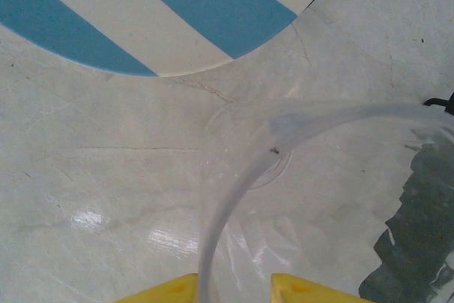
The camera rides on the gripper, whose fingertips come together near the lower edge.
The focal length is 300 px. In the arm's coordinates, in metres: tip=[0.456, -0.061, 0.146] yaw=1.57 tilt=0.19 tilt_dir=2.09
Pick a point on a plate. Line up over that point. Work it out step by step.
Plate: pixel (172, 26)
Spot straight below the gripper: (208, 168)
Offset right in the image ≈ -0.016 m
Offset up in the image ≈ 0.084 m
Image right, in the arm's axes = (cos(yaw), sin(yaw)) = (cos(1.57), sin(1.57)) = (0.001, 1.000)
Image up, in the arm's axes = (-sin(yaw), cos(yaw)) = (-1.000, 0.001)
Move = offset right × image right + offset up × image up = -0.016 × (0.001, 1.000) + 0.084 × (-1.000, 0.001) = (-0.084, -0.016) m
Target = tip + move = (0.456, -0.061) + (-0.084, -0.016) = (0.372, -0.077) m
Distance to move = √((-0.084)² + (-0.016)²) = 0.086 m
Already lined up (within 0.02 m)? 0.086 ≥ 0.02, so no
